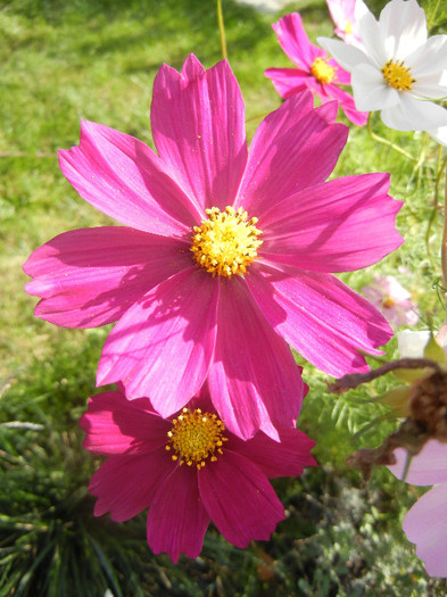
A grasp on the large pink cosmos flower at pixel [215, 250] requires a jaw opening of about 76 mm.
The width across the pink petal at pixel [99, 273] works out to 21 mm.
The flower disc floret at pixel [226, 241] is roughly 16 mm across.
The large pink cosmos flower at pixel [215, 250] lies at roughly 204 mm from the camera.
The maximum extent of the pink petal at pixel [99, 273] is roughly 36 mm.
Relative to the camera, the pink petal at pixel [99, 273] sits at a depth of 194 mm.
